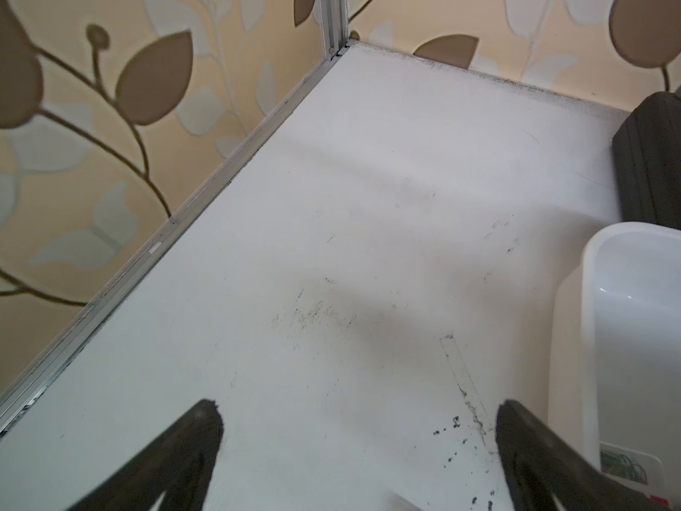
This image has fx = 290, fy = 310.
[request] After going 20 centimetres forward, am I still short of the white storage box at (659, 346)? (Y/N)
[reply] N
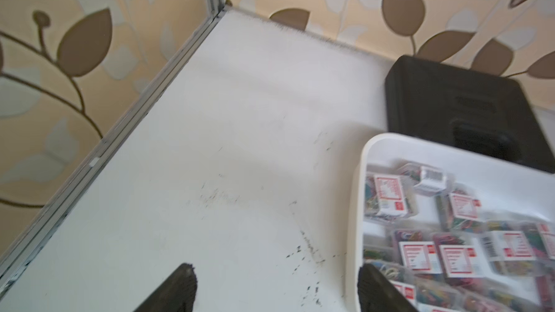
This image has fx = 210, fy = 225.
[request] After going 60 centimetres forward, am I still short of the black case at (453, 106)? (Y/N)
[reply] N
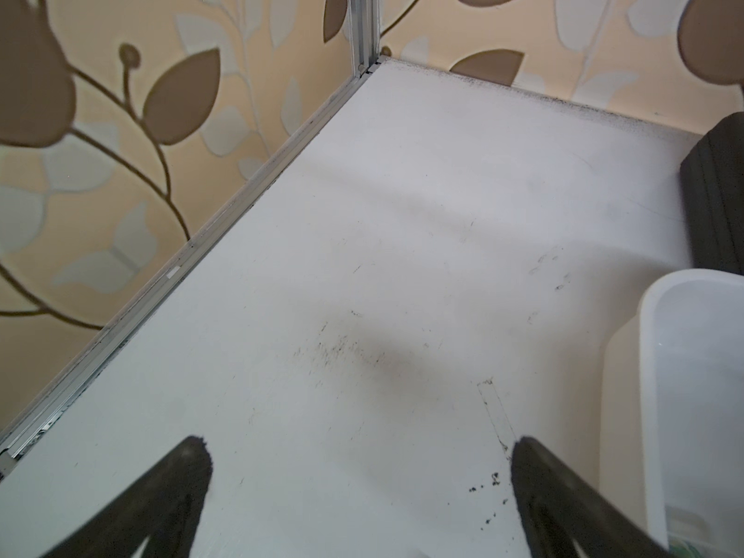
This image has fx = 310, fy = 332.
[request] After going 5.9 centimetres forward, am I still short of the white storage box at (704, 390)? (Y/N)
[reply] Y
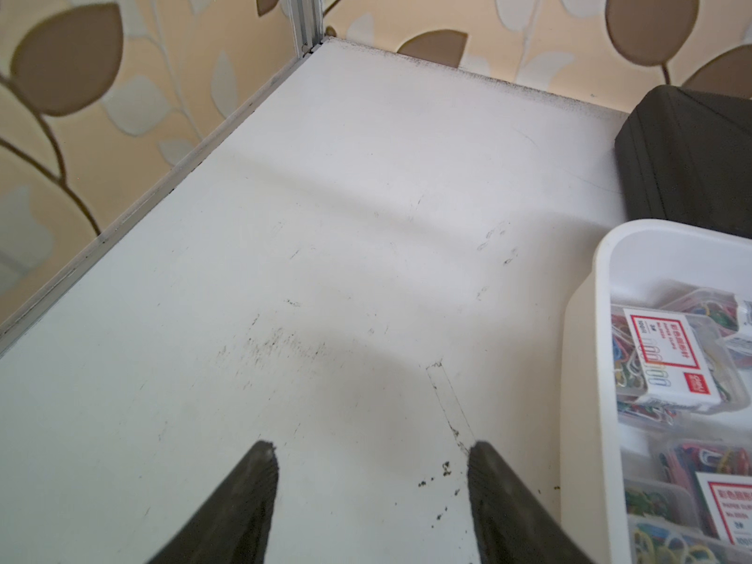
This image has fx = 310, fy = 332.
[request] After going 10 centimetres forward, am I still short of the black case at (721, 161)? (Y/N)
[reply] Y
